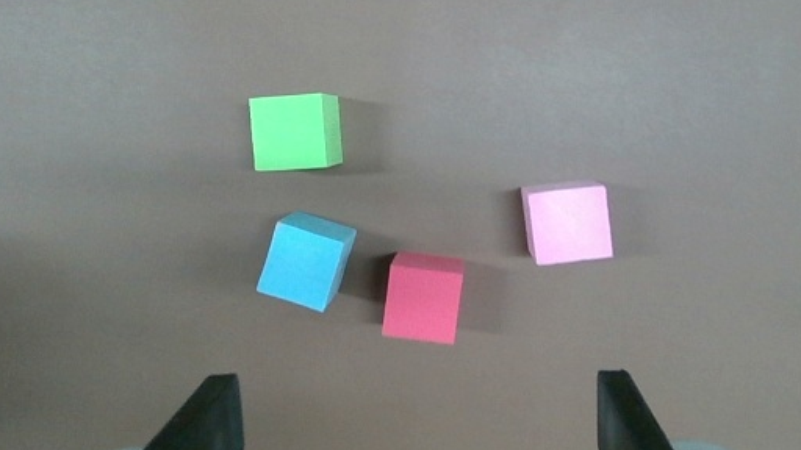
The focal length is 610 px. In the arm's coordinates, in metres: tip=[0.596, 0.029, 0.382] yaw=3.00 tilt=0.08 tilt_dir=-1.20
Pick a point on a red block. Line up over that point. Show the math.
Red block: at (423, 296)
Going straight down, the gripper lands at: (460, 204)
Error right in the image ≈ -0.030 m
Error up in the image ≈ -0.068 m
Image right, in the arm's axes = (cos(yaw), sin(yaw)) = (cos(3.00), sin(3.00)) = (-0.990, 0.141)
Image up, in the arm's axes = (-sin(yaw), cos(yaw)) = (-0.141, -0.990)
Move = error right × image right + error up × image up = -0.030 × (-0.990, 0.141) + (-0.068) × (-0.141, -0.990) = (0.039, 0.063) m
Goal = tip + move = (0.596, 0.029) + (0.039, 0.063) = (0.635, 0.092) m
Distance to move = √(0.039² + 0.063²) = 0.074 m
Already lined up (within 0.02 m)? 0.074 ≥ 0.02, so no
